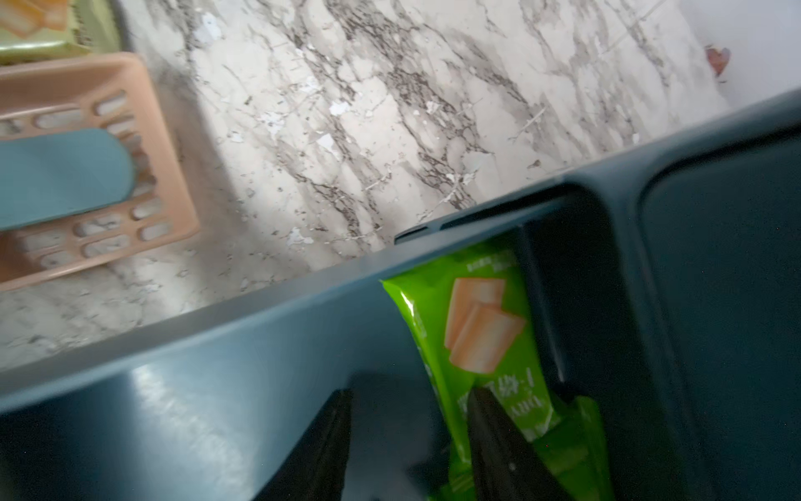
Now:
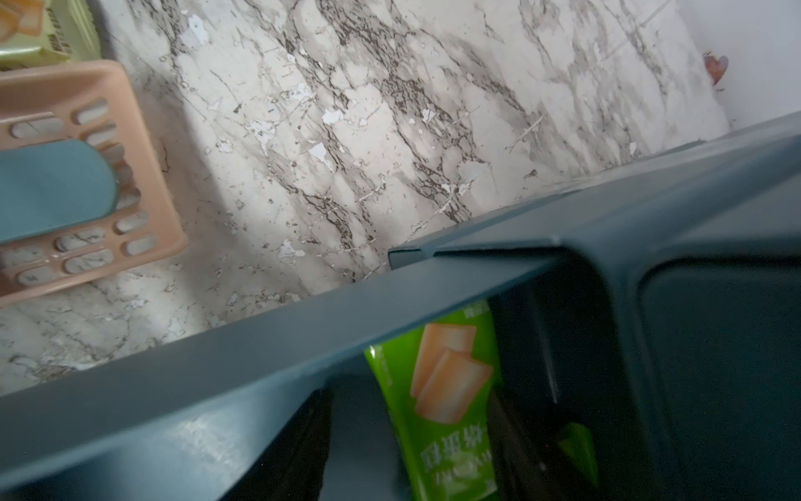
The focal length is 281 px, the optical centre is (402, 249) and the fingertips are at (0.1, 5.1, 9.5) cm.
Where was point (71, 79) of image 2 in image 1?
[93, 71]
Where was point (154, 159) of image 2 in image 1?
[170, 147]
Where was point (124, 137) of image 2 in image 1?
[142, 126]
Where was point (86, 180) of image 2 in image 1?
[106, 166]
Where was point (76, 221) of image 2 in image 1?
[96, 205]
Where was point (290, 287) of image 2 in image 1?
[299, 273]
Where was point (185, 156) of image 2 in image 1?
[198, 146]
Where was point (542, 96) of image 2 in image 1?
[544, 88]
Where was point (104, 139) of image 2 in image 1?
[123, 129]
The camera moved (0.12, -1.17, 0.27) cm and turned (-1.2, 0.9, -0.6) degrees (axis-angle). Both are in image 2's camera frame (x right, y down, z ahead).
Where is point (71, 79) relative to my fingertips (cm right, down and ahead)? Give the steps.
Match in image 1: (93, 71)
Lens distortion: small
With the camera's turn undone = (93, 71) rotated by (1.2, -0.9, 0.6) degrees = (81, 56)
Disparity in y = 56 - 79 = -23 px
Pixels from centre = 56 - 249 = -193 px
Depth = (focal length * move down - pixels from centre * move ahead) / disparity = (281 * (-1.17) - (-193) * 0.27) / (-23) = (-328.77 - (-52.11)) / (-23) = -276.66 / (-23) = 12.0 cm
Right of the camera ≈ -14.2 cm
Down from the camera ≈ -6.8 cm
Offset = (right, down, depth) - fingertips = (-14.2, -6.8, 12.0) - (0.1, 5.1, 9.5) = (-14.3, -11.9, 2.5) cm
Would the fingertips close on that exact spot? no
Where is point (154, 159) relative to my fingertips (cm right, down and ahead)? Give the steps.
Match in image 1: (170, 147)
Lens distortion: small
With the camera's turn undone = (170, 147) rotated by (1.2, -0.9, 0.6) degrees = (162, 136)
Disparity in y = 136 - 159 = -23 px
Pixels from centre = 136 - 249 = -113 px
Depth = (focal length * move down - pixels from centre * move ahead) / disparity = (281 * (-1.17) - (-113) * 0.27) / (-23) = (-328.77 - (-30.51)) / (-23) = -298.26 / (-23) = 13.0 cm
Right of the camera ≈ -11.6 cm
Down from the camera ≈ -3.9 cm
Offset = (right, down, depth) - fingertips = (-11.6, -3.9, 13.0) - (0.1, 5.1, 9.5) = (-11.7, -9.0, 3.5) cm
Would the fingertips close on that exact spot? no
